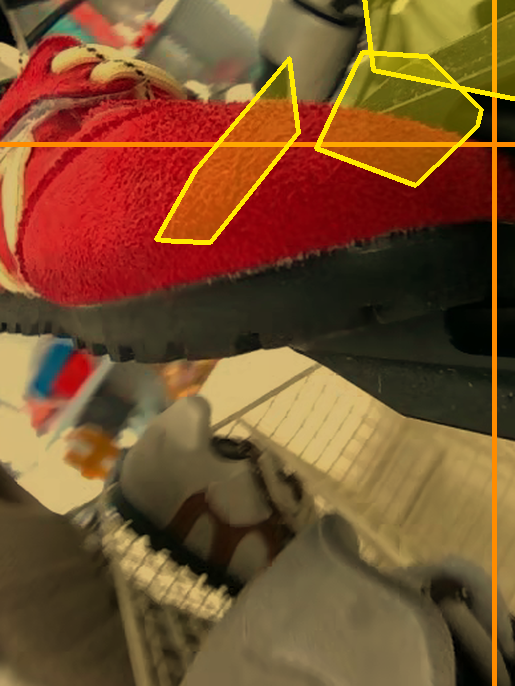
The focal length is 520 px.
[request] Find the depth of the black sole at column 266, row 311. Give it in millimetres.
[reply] 60mm from the camera.
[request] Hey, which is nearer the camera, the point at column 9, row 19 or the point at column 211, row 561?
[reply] The point at column 9, row 19, it seems.
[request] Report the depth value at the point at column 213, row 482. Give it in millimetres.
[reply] I'd say 242mm.
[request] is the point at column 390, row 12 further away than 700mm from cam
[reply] Nope
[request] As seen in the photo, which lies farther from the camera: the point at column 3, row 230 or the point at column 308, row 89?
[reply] I think the point at column 308, row 89.
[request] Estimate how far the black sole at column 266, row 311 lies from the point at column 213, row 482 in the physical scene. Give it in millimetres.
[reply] About 195mm.
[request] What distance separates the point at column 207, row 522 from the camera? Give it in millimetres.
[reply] Estimated at 241mm.
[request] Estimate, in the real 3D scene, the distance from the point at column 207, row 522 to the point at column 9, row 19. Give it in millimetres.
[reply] Just about 231mm.
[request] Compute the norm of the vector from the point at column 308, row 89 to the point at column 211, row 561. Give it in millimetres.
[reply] About 304mm, straight-line.
